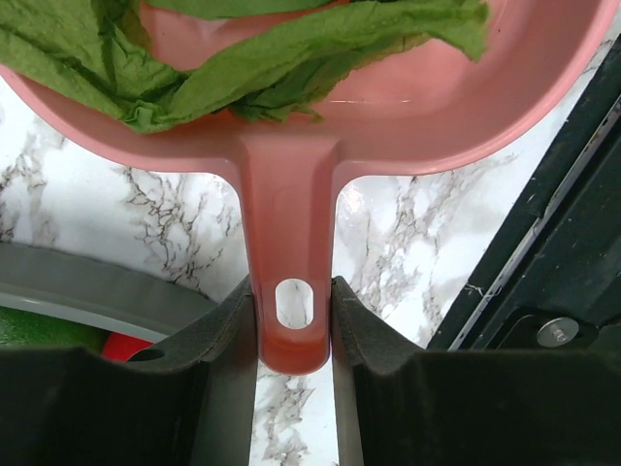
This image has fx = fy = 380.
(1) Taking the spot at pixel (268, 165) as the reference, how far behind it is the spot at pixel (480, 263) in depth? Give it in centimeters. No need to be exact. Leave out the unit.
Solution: 15
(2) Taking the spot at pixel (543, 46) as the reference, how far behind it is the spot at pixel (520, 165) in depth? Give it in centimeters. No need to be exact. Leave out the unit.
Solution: 12
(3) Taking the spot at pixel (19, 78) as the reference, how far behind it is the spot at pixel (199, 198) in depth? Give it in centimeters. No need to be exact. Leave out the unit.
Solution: 13
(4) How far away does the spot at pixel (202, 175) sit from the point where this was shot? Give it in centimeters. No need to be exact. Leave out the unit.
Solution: 21
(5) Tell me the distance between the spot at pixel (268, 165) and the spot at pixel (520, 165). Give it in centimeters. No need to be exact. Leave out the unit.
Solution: 17
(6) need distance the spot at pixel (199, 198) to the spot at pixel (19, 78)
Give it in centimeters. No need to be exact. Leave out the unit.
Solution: 13
